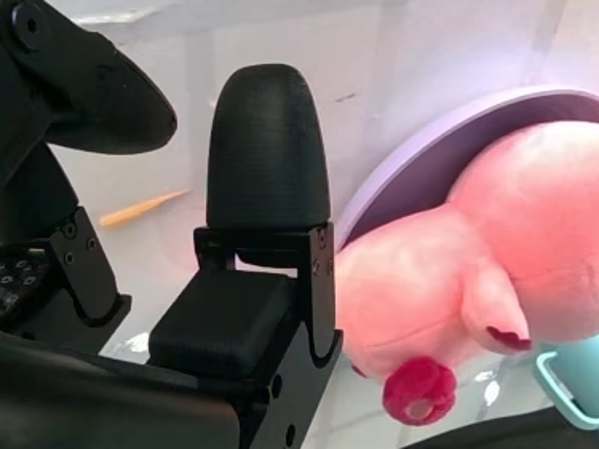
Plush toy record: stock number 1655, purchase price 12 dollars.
For this image, determine the depth of the point at (425, 143). I need it in inches. Digits only. 12.2
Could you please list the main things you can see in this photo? Black gripper, pink plush toy, purple container, teal object, orange item
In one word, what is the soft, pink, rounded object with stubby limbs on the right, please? Toy
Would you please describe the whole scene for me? A black robotic gripper reaches in from the left over a pale, shiny surface. On the right, a pink plush toy lies against a rounded purple container, with part of a teal object near the lower right corner. A thin orange, pointed item lies on the surface behind the gripper's fingers.
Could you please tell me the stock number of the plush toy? Stock number 1655
